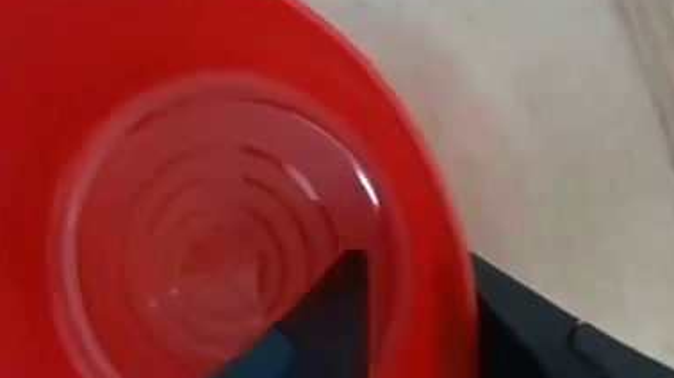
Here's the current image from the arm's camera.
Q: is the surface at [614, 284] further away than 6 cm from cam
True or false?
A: true
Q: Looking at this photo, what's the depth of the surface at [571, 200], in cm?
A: roughly 12.0 cm
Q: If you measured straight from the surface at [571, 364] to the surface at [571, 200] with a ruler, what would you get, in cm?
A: roughly 6.2 cm
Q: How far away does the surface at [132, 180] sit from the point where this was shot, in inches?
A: roughly 5.4 in
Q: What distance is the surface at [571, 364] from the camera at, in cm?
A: roughly 6.5 cm
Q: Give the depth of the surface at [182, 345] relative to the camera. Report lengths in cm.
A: roughly 13.8 cm
